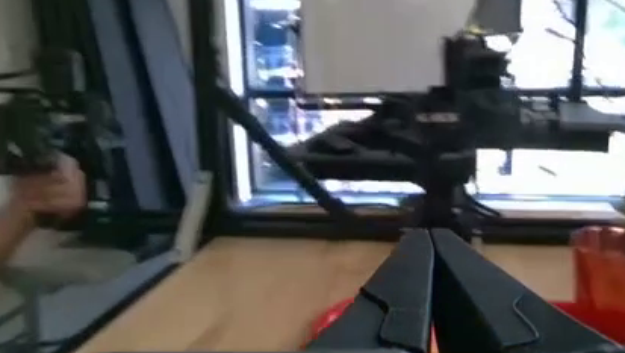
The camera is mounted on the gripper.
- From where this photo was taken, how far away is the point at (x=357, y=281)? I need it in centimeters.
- 63 cm
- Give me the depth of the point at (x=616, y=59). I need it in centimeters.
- 304 cm
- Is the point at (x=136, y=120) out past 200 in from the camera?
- no
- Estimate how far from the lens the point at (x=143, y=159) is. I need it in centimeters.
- 233 cm
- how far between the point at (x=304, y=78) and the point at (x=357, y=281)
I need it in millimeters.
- 2633 mm
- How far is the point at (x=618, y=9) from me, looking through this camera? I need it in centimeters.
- 297 cm
